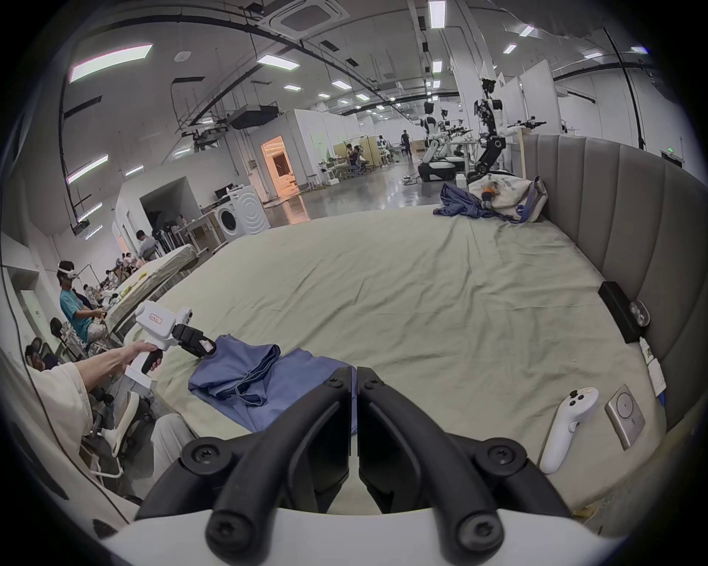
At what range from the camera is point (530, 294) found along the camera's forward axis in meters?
0.347

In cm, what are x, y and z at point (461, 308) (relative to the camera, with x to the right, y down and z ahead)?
(21.5, 5.0, 38.5)

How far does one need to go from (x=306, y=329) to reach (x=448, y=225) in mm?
621

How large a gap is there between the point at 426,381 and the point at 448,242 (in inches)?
18.38

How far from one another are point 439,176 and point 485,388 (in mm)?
4081

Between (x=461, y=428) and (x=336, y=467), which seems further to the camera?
(x=461, y=428)

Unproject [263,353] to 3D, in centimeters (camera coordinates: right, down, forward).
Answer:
(-17.9, 13.8, 37.8)

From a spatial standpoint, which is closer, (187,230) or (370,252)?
(370,252)

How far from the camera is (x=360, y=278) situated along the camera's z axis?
570mm

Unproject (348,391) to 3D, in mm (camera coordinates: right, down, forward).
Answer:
(-2, 48, 85)

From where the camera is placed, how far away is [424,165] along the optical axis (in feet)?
11.293

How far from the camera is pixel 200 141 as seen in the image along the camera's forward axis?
4868 mm

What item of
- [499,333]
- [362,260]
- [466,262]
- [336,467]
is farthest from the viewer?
[362,260]

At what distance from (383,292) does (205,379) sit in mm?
442

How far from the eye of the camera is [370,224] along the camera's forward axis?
0.917 meters

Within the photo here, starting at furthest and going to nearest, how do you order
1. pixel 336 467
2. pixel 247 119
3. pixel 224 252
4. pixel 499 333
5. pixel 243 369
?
1. pixel 247 119
2. pixel 224 252
3. pixel 243 369
4. pixel 499 333
5. pixel 336 467

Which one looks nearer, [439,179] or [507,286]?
[507,286]

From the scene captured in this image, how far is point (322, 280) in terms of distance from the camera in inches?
23.73

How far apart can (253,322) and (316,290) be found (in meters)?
0.194

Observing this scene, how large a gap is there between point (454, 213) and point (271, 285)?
2.526ft

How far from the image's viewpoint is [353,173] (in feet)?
20.433

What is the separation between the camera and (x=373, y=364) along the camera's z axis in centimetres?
33.9

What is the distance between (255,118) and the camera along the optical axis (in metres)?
5.028
